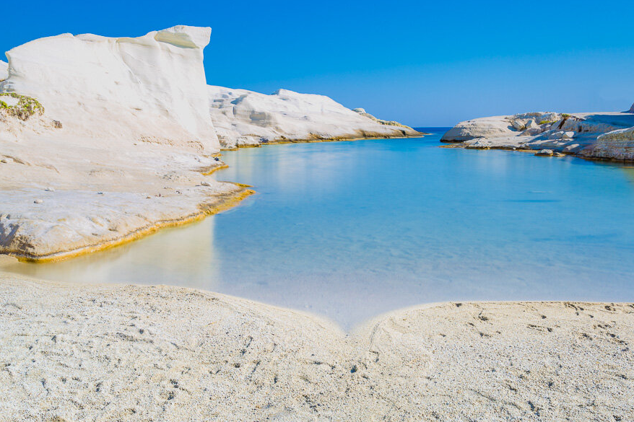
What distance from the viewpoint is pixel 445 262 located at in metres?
5.90

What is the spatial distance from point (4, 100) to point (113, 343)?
41.2 feet

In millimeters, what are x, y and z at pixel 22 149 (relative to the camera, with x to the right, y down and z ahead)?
(-6863, -1434, 10825)

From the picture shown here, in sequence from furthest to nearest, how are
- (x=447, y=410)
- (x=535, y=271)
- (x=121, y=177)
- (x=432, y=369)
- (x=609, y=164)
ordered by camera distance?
(x=609, y=164) → (x=121, y=177) → (x=535, y=271) → (x=432, y=369) → (x=447, y=410)

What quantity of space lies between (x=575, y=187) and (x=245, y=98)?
37.4 meters

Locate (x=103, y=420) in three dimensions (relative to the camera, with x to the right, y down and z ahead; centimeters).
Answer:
(-114, 113, 244)

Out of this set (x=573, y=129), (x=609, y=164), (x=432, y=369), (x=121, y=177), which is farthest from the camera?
(x=573, y=129)

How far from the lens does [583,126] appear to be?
2518 cm

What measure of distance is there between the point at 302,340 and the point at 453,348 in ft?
3.91

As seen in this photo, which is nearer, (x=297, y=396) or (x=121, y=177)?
(x=297, y=396)

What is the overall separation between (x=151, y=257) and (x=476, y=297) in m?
4.39

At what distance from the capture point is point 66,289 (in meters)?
4.70

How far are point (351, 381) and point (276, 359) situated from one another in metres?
0.60

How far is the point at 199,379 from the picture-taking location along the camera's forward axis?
287 centimetres

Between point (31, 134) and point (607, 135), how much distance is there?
23.8m

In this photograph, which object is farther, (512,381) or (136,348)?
(136,348)

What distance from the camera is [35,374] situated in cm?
283

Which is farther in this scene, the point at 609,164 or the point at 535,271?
the point at 609,164

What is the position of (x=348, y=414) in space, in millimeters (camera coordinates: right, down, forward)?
(187, 1182, 2502)

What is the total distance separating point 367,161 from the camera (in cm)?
2476

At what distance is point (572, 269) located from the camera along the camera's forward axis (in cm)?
542

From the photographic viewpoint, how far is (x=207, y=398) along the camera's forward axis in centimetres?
266

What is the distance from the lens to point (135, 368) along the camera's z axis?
9.77 feet
